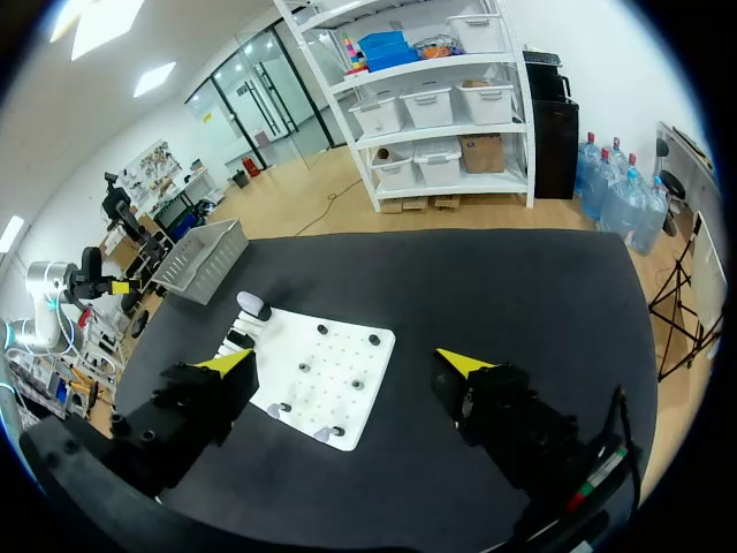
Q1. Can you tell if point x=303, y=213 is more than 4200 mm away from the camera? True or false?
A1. false

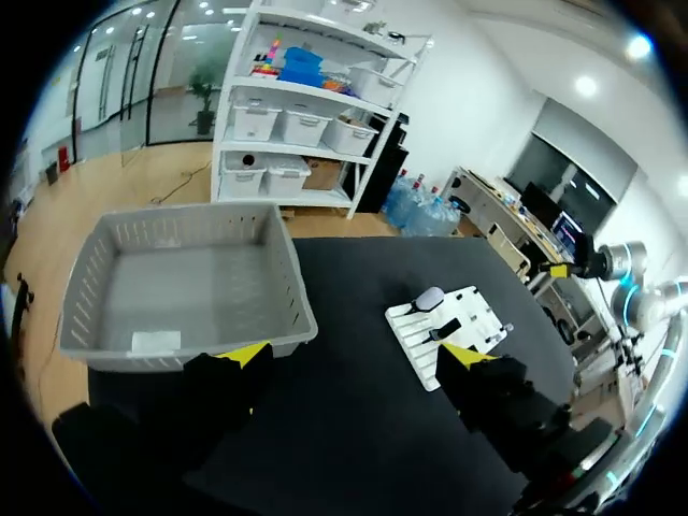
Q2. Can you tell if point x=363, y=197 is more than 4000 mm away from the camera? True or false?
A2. false

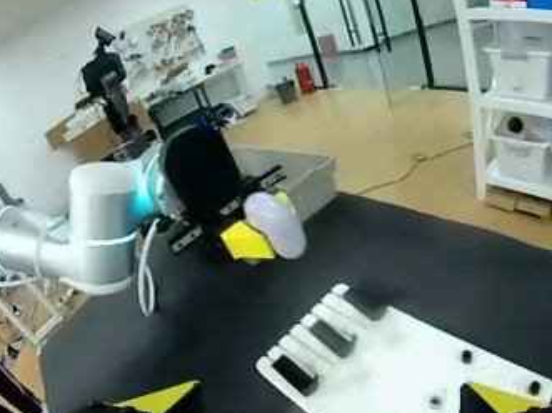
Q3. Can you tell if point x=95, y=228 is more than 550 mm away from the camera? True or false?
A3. false

